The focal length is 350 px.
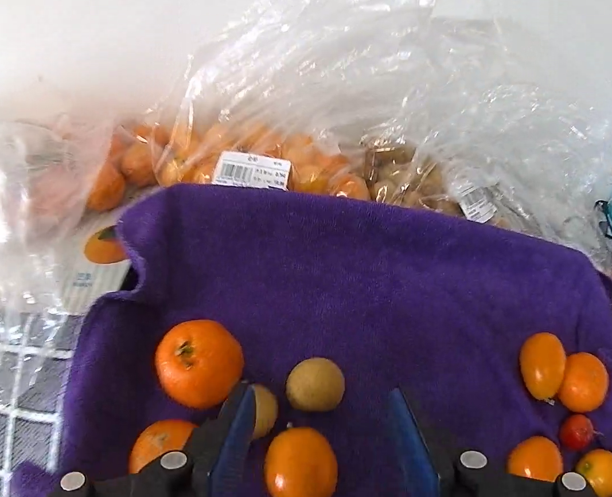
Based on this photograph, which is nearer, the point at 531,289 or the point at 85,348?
the point at 85,348

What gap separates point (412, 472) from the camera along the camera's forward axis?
74mm

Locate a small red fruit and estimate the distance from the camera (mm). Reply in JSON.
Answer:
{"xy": [577, 431], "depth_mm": 141}

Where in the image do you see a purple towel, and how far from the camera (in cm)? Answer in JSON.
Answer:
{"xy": [358, 278], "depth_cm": 22.2}

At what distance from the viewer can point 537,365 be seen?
0.168 metres

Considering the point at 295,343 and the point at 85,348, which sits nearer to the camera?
the point at 85,348

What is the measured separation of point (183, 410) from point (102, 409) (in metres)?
0.042

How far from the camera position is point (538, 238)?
0.230 metres

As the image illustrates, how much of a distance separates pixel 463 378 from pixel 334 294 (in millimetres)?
92

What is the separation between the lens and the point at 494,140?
0.275 meters

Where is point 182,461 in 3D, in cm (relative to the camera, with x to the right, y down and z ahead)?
(-3.0, 4.8, 6.8)

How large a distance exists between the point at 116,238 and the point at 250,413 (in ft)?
0.638

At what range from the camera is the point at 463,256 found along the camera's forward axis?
232 millimetres

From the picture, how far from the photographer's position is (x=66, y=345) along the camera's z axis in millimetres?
167

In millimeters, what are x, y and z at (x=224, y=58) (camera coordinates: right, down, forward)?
(-64, -152, 246)

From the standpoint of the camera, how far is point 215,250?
0.714 ft

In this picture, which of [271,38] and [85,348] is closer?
[85,348]

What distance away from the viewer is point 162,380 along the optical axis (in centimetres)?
14.2

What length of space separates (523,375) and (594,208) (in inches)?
13.67
